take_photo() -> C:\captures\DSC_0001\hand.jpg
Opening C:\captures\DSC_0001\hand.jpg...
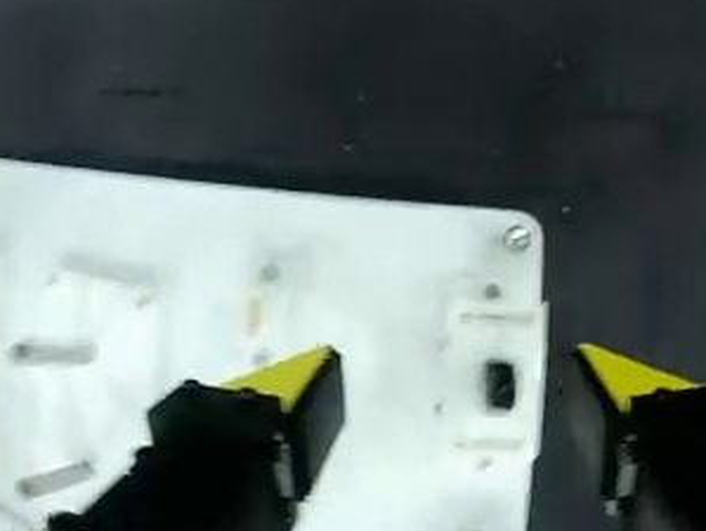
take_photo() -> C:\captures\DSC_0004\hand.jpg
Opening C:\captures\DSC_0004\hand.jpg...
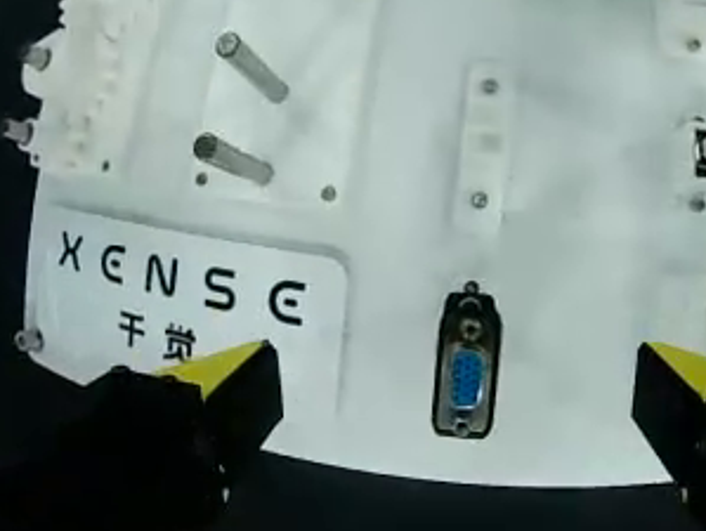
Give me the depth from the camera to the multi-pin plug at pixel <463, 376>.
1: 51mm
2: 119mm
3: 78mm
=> 2: 119mm
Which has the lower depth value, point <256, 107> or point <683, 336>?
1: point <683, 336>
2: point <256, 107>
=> 1: point <683, 336>
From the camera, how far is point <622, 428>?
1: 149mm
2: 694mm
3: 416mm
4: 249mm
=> 1: 149mm
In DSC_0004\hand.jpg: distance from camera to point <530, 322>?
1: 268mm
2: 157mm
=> 2: 157mm
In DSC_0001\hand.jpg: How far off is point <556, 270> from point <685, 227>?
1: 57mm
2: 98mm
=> 1: 57mm
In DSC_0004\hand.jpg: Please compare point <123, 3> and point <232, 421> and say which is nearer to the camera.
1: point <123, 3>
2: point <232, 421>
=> 2: point <232, 421>
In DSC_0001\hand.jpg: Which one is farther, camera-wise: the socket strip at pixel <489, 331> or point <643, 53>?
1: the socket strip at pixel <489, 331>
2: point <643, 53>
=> 2: point <643, 53>
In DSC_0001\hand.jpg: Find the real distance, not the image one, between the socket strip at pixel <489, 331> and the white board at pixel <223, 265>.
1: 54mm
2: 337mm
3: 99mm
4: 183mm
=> 3: 99mm
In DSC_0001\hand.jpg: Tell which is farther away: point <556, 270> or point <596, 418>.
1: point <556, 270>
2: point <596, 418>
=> 1: point <556, 270>
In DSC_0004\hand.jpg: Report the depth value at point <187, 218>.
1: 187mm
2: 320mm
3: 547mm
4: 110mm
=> 1: 187mm
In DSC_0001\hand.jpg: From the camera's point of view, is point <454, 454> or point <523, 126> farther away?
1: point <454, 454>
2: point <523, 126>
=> 2: point <523, 126>
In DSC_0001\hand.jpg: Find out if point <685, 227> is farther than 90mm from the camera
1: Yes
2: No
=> 1: Yes
